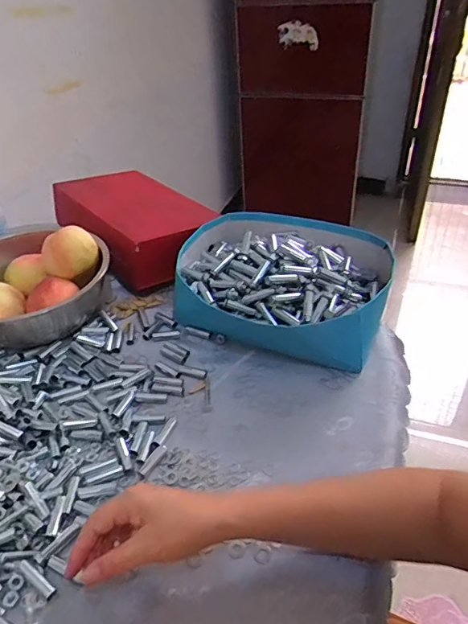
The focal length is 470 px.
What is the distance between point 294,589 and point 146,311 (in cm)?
44.1

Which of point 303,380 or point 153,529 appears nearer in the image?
point 153,529

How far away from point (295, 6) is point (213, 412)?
1763 mm

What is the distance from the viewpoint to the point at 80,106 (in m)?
1.266

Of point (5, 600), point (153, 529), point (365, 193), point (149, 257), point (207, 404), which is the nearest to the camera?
point (153, 529)

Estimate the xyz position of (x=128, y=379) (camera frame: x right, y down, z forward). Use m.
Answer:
(-0.136, 0.088, 0.608)

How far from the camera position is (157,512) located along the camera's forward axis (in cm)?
37.9

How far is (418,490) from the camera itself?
1.305ft

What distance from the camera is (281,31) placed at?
186.7cm

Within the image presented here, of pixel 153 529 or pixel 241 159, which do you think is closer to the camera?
pixel 153 529

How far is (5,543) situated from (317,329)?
0.393 metres

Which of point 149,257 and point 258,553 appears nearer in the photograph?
point 258,553

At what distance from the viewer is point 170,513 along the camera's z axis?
0.380 meters

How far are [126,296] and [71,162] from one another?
2.258 feet

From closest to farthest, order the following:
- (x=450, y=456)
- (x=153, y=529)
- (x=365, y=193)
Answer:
1. (x=153, y=529)
2. (x=450, y=456)
3. (x=365, y=193)

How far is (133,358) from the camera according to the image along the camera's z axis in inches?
25.72

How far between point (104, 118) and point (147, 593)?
47.09 inches

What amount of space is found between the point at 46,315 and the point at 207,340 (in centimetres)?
22.5

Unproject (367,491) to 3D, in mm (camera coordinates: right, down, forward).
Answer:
(112, 151, 396)

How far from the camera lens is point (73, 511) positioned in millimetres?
475

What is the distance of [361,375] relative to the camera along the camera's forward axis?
2.013 feet

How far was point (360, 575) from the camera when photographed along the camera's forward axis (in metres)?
0.421

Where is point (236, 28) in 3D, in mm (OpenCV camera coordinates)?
(12, -1164, 1936)
